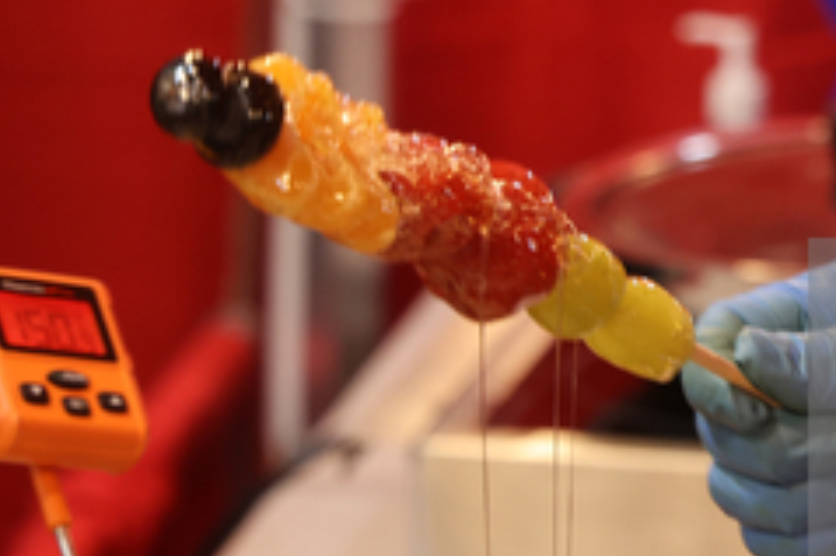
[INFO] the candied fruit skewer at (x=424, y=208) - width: 3 centimeters.
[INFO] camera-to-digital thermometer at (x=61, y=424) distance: 82 centimeters.
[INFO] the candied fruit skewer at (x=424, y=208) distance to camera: 80 centimeters.
